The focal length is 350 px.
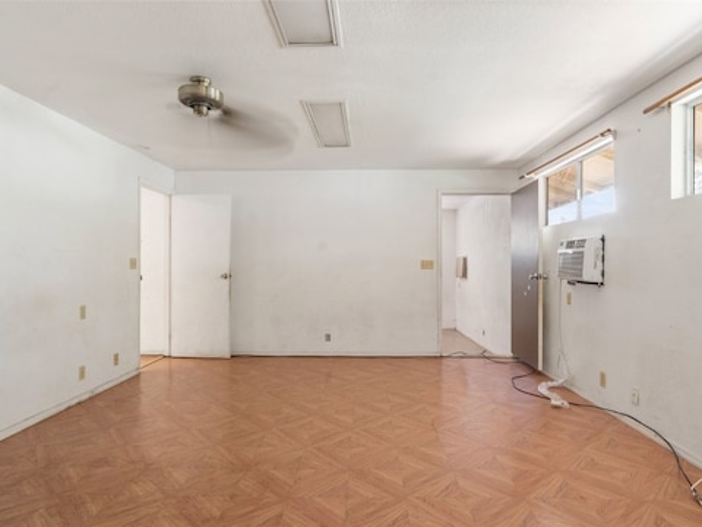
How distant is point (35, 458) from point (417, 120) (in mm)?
3559

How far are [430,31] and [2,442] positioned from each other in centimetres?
369

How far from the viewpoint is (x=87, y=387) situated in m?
3.20

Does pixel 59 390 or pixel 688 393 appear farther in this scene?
pixel 59 390

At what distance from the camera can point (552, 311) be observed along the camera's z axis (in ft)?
11.8

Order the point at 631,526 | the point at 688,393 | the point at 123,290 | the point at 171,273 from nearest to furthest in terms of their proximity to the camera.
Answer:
the point at 631,526 → the point at 688,393 → the point at 123,290 → the point at 171,273

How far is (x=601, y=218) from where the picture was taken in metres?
2.81

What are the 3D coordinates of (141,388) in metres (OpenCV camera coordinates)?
(-2.02, 1.21, 3.47)

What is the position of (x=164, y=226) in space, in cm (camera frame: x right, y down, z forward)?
(-240, -48, 464)

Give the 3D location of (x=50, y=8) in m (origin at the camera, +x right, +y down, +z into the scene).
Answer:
(-1.44, -1.22, 1.74)

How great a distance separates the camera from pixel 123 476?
6.61 feet

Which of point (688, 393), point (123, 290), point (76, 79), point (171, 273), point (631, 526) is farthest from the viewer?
point (171, 273)

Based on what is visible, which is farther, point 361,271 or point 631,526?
point 361,271

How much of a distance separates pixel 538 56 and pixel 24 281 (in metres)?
3.78

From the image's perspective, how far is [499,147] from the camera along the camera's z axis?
12.0 ft

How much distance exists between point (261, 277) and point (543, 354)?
349 cm

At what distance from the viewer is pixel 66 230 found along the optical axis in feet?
9.84

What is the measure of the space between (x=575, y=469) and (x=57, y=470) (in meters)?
2.99

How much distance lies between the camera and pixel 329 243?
4.65 m

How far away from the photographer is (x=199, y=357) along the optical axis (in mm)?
4540

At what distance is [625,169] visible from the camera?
256 cm

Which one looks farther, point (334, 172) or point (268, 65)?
point (334, 172)

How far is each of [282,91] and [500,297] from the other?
3.75 m
